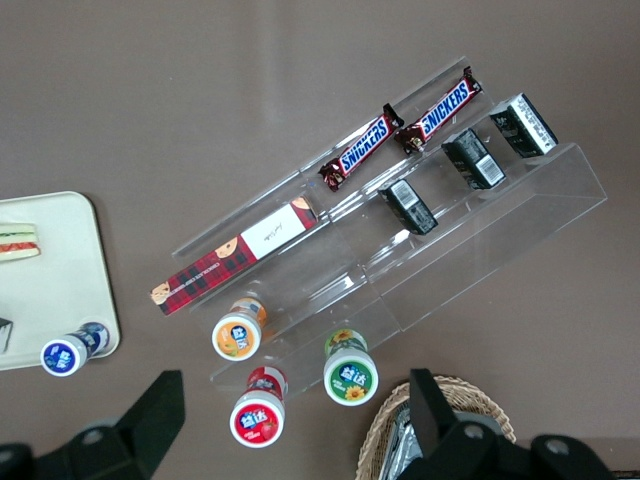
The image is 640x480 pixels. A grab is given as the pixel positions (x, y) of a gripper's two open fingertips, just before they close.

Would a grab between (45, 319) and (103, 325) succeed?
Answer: No

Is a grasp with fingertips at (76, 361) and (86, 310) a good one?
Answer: No

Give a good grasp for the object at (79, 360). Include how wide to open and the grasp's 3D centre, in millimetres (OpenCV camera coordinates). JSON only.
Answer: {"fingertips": [[57, 329], [88, 370]], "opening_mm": 75, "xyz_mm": [-367, 160, 557]}

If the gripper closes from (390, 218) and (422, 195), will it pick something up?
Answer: Yes

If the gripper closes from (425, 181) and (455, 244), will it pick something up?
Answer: No

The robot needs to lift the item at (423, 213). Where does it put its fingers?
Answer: [[388, 218], [422, 193]]

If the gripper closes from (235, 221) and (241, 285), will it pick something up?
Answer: No

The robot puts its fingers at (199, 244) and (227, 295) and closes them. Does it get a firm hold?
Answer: No

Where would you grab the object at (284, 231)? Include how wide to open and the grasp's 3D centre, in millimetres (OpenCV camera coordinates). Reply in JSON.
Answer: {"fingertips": [[226, 237], [248, 271]], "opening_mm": 55, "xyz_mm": [-117, 19, 522]}

